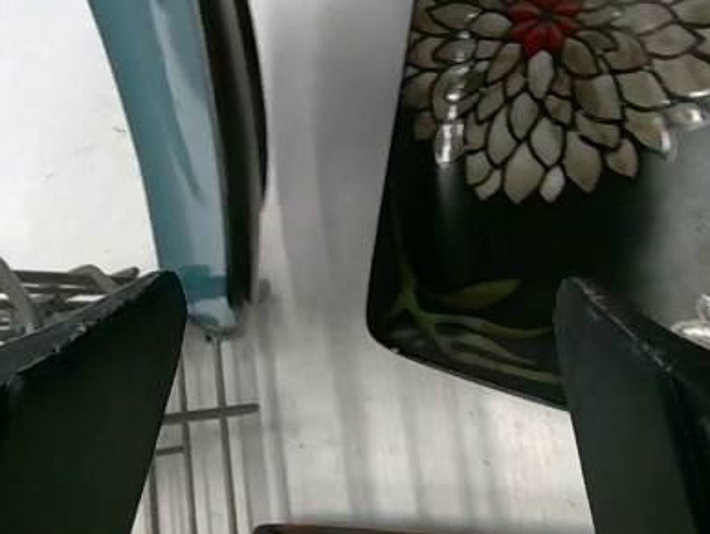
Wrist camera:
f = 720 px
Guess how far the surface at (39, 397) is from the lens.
around 9.5 centimetres
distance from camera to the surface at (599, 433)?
around 11.7 centimetres
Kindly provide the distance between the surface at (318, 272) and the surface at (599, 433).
around 23.2 centimetres
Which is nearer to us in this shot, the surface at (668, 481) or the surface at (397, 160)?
the surface at (668, 481)
